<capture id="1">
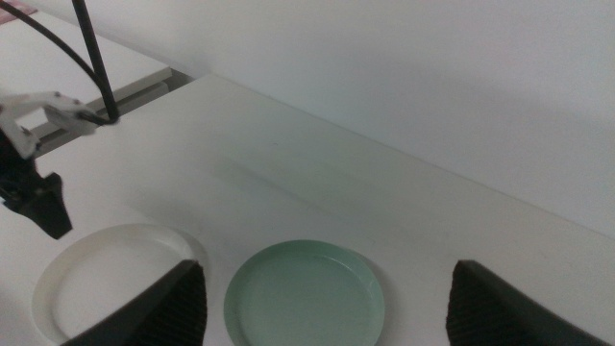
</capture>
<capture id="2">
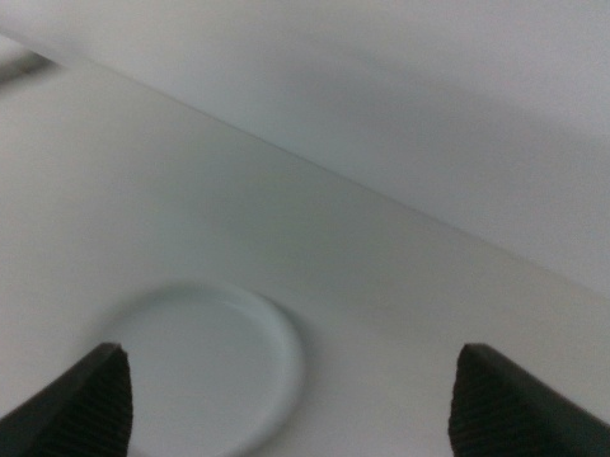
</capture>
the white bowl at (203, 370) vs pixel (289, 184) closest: the white bowl at (203, 370)
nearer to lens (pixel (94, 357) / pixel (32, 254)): pixel (94, 357)
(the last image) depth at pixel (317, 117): 725 mm
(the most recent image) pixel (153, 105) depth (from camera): 790 mm
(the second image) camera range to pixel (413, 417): 518 mm
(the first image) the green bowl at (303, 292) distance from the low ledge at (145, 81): 672 mm
